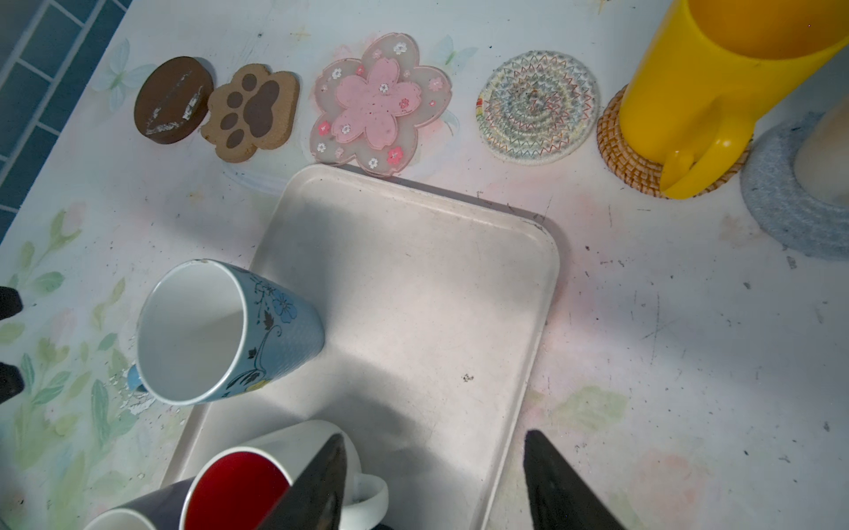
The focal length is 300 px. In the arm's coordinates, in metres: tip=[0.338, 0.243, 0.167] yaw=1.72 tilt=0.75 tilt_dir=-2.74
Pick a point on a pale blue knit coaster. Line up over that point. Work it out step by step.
Pale blue knit coaster: pixel (781, 206)
Going straight down, the gripper lands at: (473, 394)
Gap right in the picture ≈ 0.227 m
Gap up in the picture ≈ 0.123 m
Picture right, in the arm's axes = (cos(yaw), sin(yaw)) = (cos(1.72), sin(1.72)) = (-0.149, 0.989)
Picture up, in the arm's axes = (-sin(yaw), cos(yaw)) = (-0.989, -0.149)
Move = gap right * picture right + gap up * picture up = 0.227 * (-0.149, 0.989) + 0.123 * (-0.989, -0.149) = (-0.155, 0.206) m
Goal = tip + move = (0.338, 0.243) + (-0.155, 0.206) = (0.183, 0.449) m
Distance to move = sqrt((-0.155)^2 + 0.206^2) = 0.258 m
Lined up to begin with (within 0.02 m)? 0.258 >= 0.02, so no
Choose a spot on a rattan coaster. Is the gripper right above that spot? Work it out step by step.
Rattan coaster: pixel (624, 146)
Going straight down, the gripper lands at: (473, 394)
Gap right in the picture ≈ 0.134 m
Gap up in the picture ≈ 0.183 m
Picture right, in the arm's axes = (cos(yaw), sin(yaw)) = (cos(1.72), sin(1.72)) = (-0.149, 0.989)
Picture up, in the arm's axes = (-sin(yaw), cos(yaw)) = (-0.989, -0.149)
Move = gap right * picture right + gap up * picture up = 0.134 * (-0.149, 0.989) + 0.183 * (-0.989, -0.149) = (-0.201, 0.105) m
Goal = tip + move = (0.338, 0.243) + (-0.201, 0.105) = (0.137, 0.348) m
Distance to move = sqrt((-0.201)^2 + 0.105^2) = 0.227 m
Lined up (within 0.02 m)? 0.227 >= 0.02, so no
